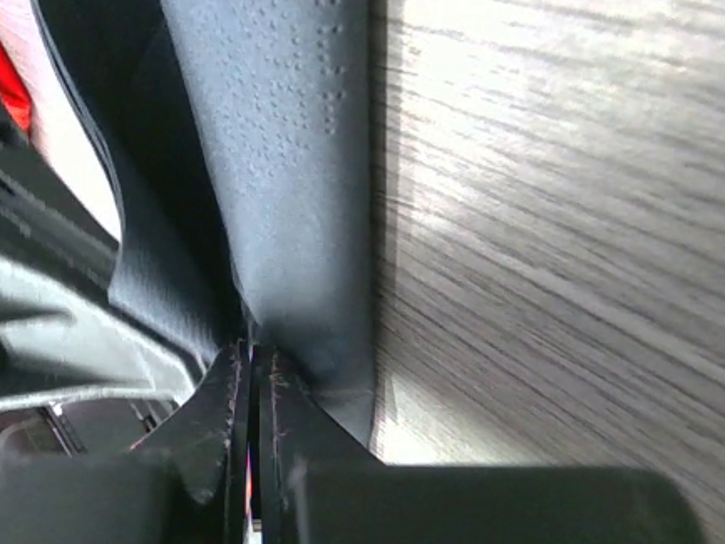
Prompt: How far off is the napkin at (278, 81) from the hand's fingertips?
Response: about 3.0 inches

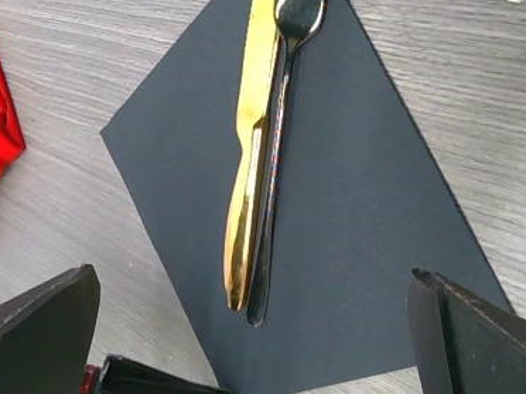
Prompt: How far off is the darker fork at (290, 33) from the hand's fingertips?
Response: about 5.3 inches

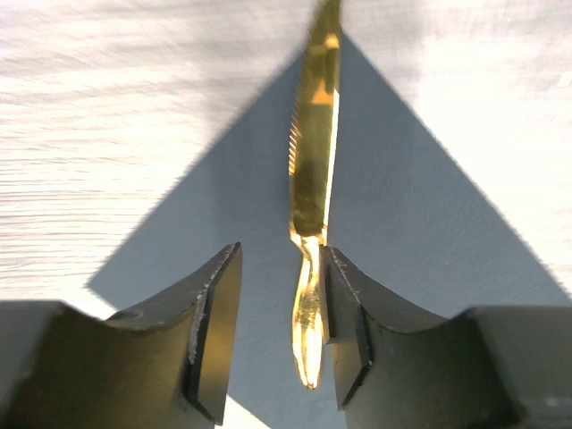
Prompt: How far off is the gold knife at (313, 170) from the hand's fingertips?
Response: about 1.7 inches

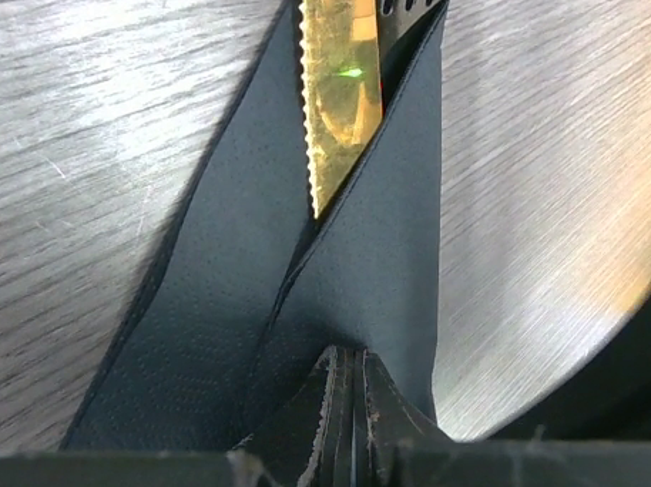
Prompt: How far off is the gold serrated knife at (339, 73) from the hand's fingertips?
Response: about 2.8 inches

